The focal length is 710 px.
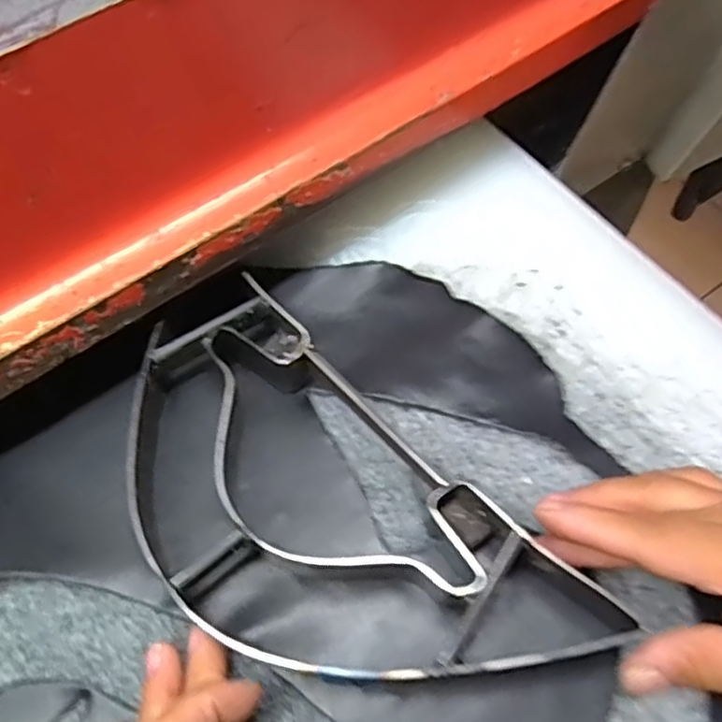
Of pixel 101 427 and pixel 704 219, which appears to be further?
pixel 704 219

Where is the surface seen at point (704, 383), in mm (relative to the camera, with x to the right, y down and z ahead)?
(173, 12, 356)

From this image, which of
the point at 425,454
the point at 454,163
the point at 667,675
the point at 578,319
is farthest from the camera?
the point at 454,163

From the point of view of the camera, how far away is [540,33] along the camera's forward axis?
0.383 metres

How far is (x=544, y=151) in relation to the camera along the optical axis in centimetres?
54.4

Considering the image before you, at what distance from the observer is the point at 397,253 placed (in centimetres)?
40.1

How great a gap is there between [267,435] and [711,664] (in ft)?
0.686

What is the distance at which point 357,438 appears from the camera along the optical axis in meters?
0.347

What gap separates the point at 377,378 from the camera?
14.39 inches

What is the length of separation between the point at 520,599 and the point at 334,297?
17.9 cm

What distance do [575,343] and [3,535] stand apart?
0.960 ft

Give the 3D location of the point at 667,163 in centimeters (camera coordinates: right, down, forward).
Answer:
(22.4, -14.5, 51.7)

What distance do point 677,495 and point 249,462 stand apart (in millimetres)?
190

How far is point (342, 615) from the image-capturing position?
0.303m

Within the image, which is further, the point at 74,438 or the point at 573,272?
the point at 573,272

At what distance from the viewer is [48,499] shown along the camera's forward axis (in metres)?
0.329

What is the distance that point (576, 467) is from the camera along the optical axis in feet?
1.095

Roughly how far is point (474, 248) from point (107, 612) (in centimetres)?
26.3

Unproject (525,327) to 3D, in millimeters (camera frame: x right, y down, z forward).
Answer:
(87, -18, 374)

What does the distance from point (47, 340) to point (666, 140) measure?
43.3cm

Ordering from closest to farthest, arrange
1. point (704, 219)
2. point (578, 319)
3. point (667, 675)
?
point (667, 675) < point (578, 319) < point (704, 219)

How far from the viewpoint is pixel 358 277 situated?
390mm

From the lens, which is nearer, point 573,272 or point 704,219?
point 573,272
